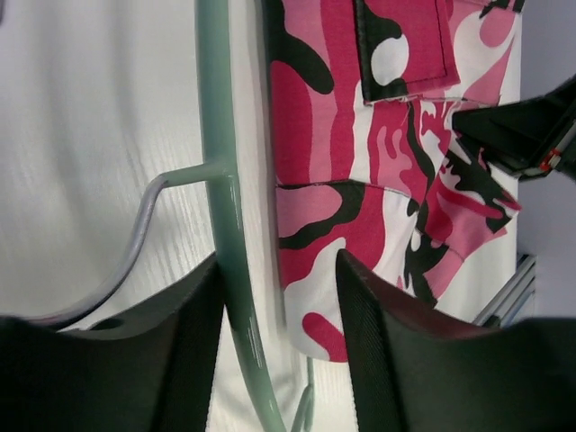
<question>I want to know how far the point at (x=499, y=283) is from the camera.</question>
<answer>I'd say 54.1 centimeters.</answer>
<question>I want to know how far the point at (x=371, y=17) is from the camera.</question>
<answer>I'd say 20.0 centimeters.</answer>
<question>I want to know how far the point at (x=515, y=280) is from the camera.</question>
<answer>I'd say 59.4 centimeters.</answer>
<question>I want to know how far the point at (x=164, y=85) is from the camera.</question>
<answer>I'd say 16.8 centimeters.</answer>
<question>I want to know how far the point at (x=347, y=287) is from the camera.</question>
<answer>I'd say 13.0 centimeters.</answer>
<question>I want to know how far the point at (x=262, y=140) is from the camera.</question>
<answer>I'd say 21.0 centimeters.</answer>
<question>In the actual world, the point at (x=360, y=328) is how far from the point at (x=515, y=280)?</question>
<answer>Estimated: 60.8 centimeters.</answer>
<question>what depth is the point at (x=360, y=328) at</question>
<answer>It's 11.1 centimeters away.</answer>
